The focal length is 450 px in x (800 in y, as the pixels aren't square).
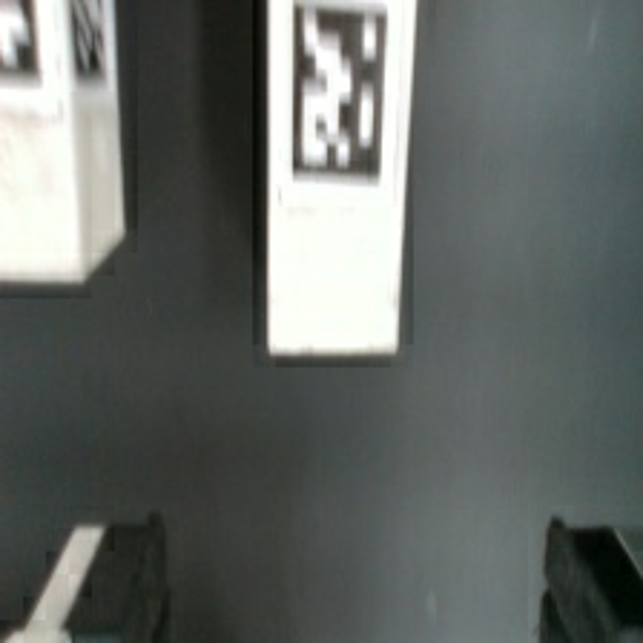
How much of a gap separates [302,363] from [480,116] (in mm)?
65

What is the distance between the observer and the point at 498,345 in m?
0.14

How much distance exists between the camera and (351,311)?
10.1 cm

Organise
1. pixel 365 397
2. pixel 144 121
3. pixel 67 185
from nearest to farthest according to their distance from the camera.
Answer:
pixel 67 185, pixel 144 121, pixel 365 397

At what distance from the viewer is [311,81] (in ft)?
0.30

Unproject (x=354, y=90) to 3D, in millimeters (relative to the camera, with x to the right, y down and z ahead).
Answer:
(6, -26, 93)

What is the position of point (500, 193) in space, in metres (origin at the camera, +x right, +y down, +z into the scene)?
(0.052, -0.020, 0.134)

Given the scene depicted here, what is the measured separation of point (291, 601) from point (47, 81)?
0.11 metres

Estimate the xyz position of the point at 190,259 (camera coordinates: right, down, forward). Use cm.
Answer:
(-3.7, -0.9, 12.5)

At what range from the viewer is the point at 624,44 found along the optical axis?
5.17 inches

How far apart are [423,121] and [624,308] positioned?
7.8cm

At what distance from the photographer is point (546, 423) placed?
150 mm

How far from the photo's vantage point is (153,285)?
125mm

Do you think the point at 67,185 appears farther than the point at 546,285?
No

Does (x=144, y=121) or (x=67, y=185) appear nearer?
(x=67, y=185)

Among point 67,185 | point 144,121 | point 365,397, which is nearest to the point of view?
point 67,185

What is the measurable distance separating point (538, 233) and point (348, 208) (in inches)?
2.84

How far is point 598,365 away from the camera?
14.9cm

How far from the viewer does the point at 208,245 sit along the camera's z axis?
0.411ft

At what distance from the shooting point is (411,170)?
129 millimetres

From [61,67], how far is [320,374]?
0.08 m

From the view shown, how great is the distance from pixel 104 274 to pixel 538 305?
128 mm

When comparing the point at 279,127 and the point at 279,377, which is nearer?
the point at 279,127
